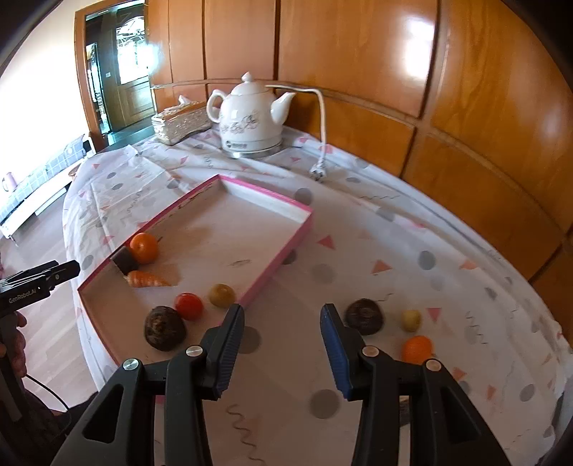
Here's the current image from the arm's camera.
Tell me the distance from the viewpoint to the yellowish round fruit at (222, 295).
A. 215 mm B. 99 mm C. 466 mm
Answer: A
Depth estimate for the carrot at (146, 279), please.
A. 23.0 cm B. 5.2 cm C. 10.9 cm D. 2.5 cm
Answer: A
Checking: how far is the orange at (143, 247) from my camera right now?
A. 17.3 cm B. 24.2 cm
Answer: B
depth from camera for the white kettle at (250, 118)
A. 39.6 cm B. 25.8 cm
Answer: A
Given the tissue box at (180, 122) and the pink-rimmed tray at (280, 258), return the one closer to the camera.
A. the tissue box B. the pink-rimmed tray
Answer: B
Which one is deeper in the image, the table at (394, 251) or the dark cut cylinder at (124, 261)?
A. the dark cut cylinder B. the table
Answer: B
